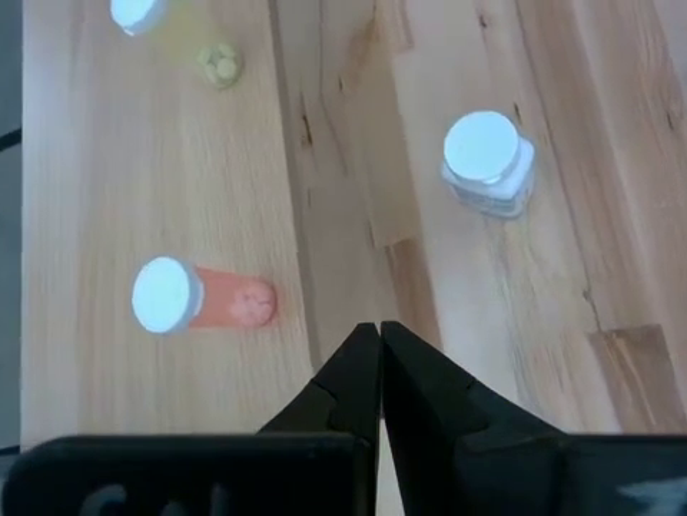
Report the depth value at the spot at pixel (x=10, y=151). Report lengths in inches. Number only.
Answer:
70.7
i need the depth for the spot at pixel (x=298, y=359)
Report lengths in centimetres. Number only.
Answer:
20.4
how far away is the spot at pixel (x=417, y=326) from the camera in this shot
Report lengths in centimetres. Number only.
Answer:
33.4
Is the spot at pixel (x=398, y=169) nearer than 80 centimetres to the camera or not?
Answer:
yes
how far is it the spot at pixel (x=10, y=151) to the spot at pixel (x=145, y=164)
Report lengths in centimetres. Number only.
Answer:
199.0
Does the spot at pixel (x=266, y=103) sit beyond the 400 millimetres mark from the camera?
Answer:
no
